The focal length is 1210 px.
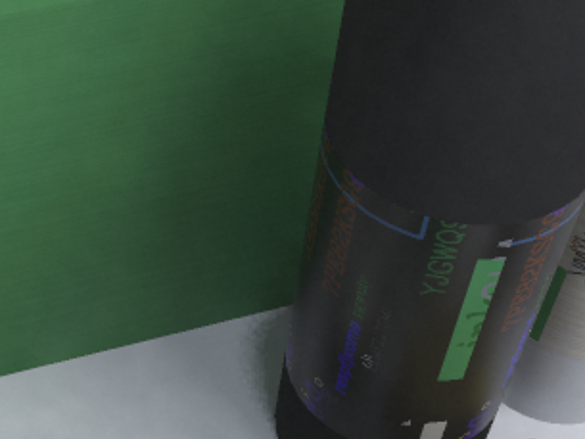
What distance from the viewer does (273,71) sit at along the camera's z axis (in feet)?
1.32

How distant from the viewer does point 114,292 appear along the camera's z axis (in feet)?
1.48

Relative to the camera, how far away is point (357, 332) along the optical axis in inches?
14.71

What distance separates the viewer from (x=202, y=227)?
44.3 centimetres

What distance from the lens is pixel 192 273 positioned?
18.12 inches

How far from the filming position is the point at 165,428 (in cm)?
45.2
